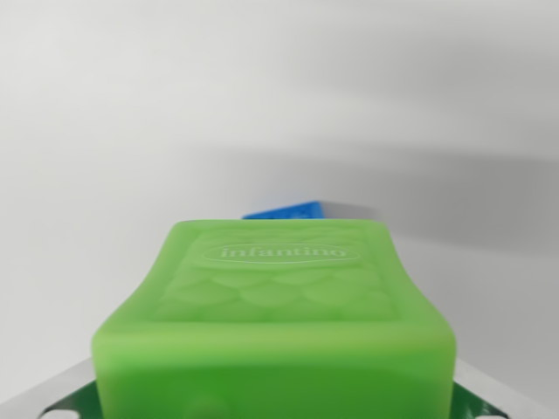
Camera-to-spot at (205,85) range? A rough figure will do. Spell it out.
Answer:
two hundred seventy-two millimetres
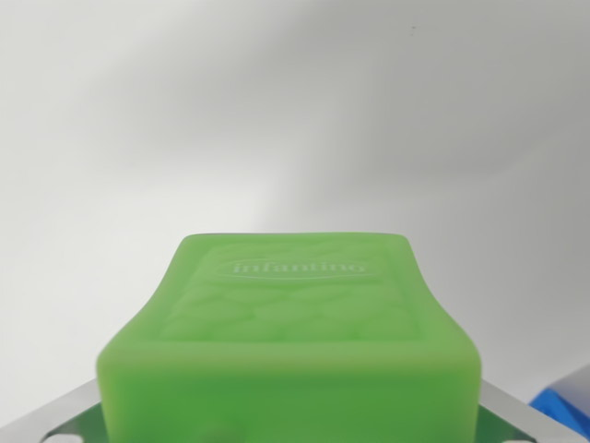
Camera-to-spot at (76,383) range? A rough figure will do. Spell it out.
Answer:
two hundred forty-one millimetres
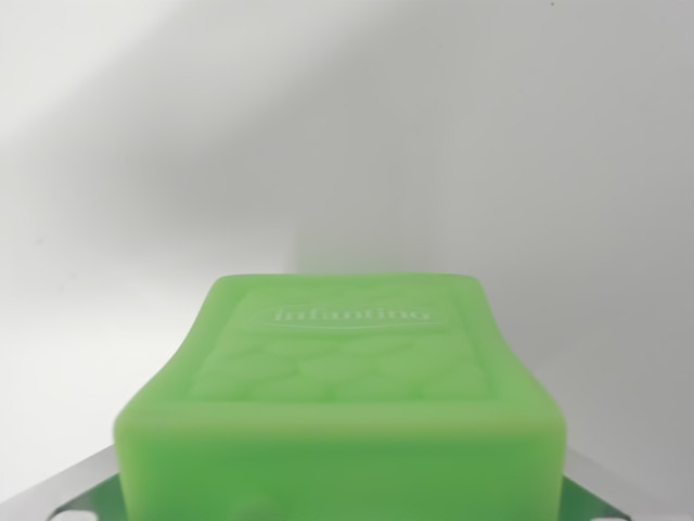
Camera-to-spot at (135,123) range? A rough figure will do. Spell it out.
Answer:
one hundred twenty-six millimetres
